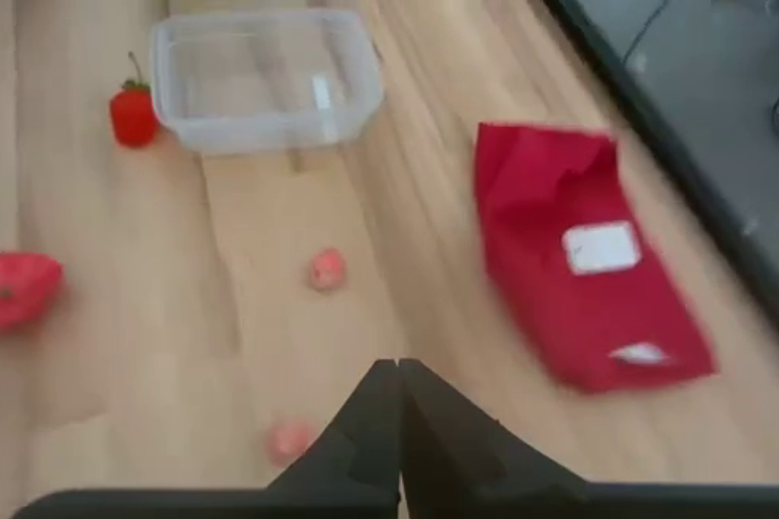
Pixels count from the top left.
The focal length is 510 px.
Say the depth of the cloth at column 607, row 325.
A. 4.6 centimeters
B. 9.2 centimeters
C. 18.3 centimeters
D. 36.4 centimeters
D.
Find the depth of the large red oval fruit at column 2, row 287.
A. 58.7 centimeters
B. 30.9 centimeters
B.
